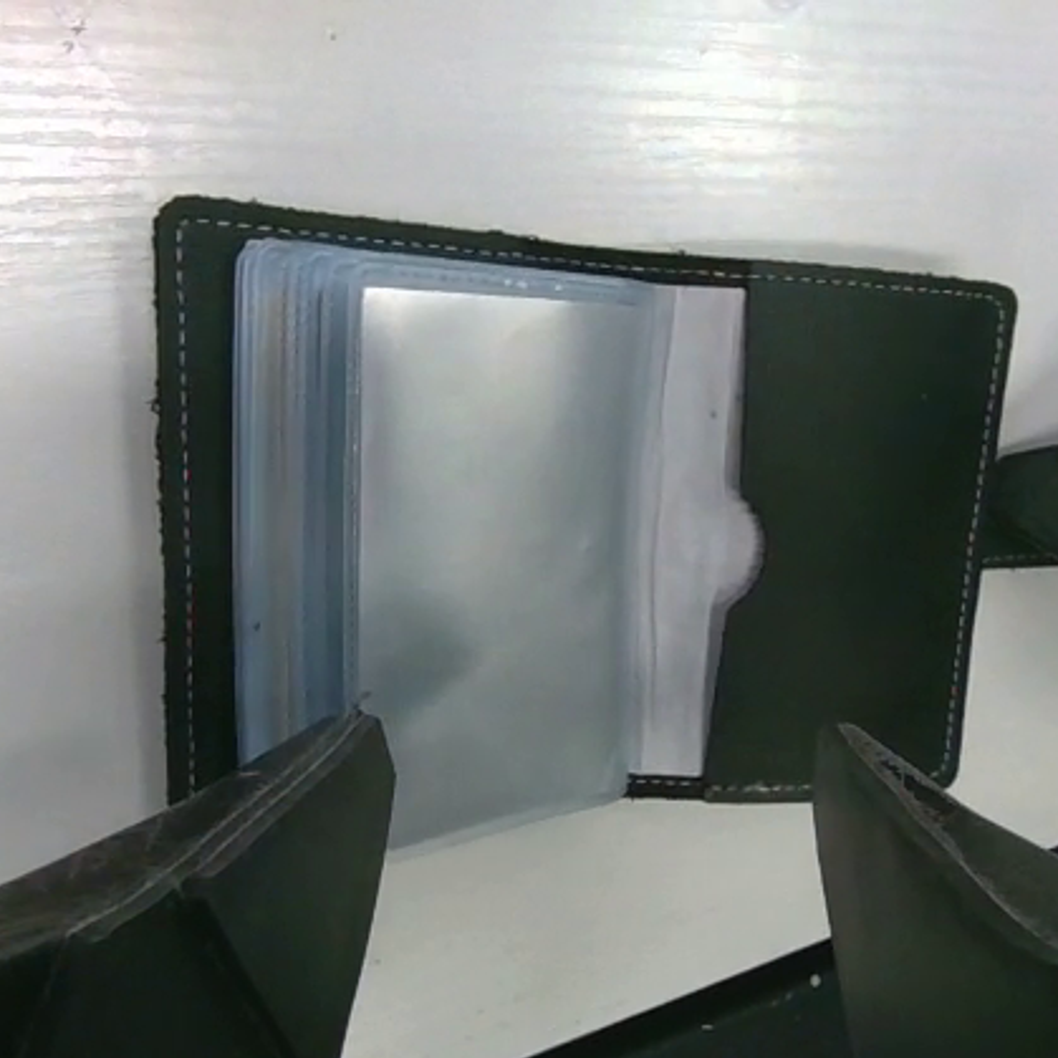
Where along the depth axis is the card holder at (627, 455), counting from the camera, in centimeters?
That's 20.0 cm.
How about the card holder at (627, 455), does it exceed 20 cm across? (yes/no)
no
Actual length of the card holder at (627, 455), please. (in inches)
Looks like 6.2 in.
